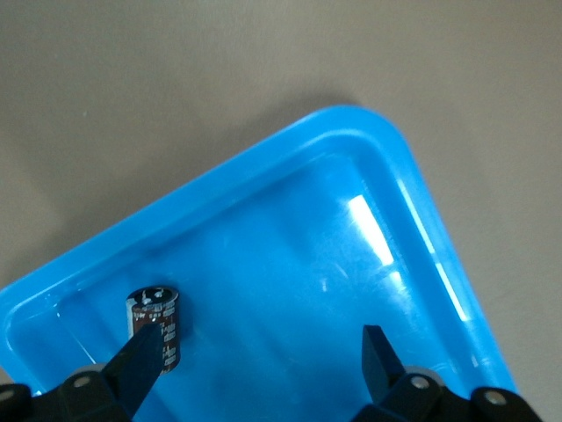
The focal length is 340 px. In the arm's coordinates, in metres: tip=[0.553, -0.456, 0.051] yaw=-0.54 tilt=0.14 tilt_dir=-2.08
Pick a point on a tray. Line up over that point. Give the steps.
Tray: at (313, 237)
Where the gripper would land: (267, 293)
Error right in the picture ≈ 0.030 m
Error up in the picture ≈ 0.036 m
Picture right, in the arm's axes = (cos(yaw), sin(yaw)) = (cos(-0.54), sin(-0.54)) = (0.858, -0.514)
Picture up, in the arm's axes = (-sin(yaw), cos(yaw)) = (0.514, 0.858)
Move = error right × picture right + error up × picture up = 0.030 × (0.858, -0.514) + 0.036 × (0.514, 0.858) = (0.044, 0.015) m
New position = tip + move = (0.553, -0.456) + (0.044, 0.015) = (0.597, -0.441) m
Distance to move = √(0.044² + 0.015²) = 0.046 m
Lined up before the move (within 0.02 m)? 0.046 ≥ 0.02, so no
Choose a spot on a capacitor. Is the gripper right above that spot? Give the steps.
Capacitor: at (154, 303)
Where the gripper would land: (267, 293)
Error right in the picture ≈ -0.063 m
Error up in the picture ≈ 0.004 m
Picture right, in the arm's axes = (cos(yaw), sin(yaw)) = (cos(-0.54), sin(-0.54)) = (0.858, -0.514)
Picture up, in the arm's axes = (-sin(yaw), cos(yaw)) = (0.514, 0.858)
Move = error right × picture right + error up × picture up = -0.063 × (0.858, -0.514) + 0.004 × (0.514, 0.858) = (-0.052, 0.036) m
New position = tip + move = (0.553, -0.456) + (-0.052, 0.036) = (0.501, -0.420) m
Distance to move = √((-0.052)² + 0.036²) = 0.063 m
Lined up (within 0.02 m)? 0.063 ≥ 0.02, so no
